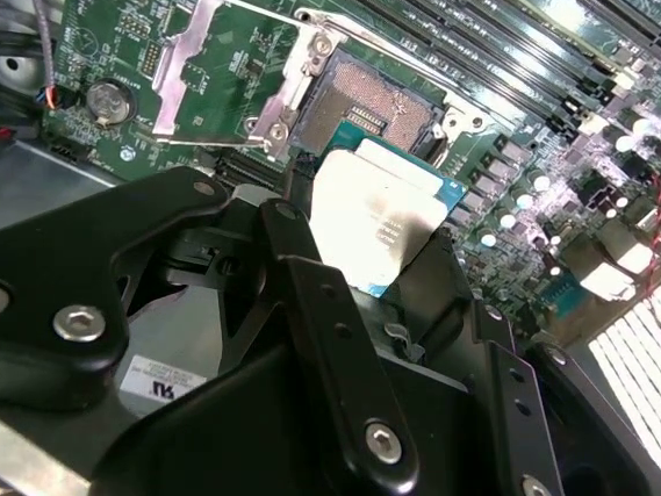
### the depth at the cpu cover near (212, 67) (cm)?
Roughly 21.4 centimeters.

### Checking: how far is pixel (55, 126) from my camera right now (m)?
Roughly 0.234 meters.

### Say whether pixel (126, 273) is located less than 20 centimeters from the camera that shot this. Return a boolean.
True

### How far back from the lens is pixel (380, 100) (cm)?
Roughly 21.5 centimeters.

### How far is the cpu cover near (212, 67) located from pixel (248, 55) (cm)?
Roughly 1.8 centimeters.

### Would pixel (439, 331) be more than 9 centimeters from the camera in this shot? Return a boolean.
True

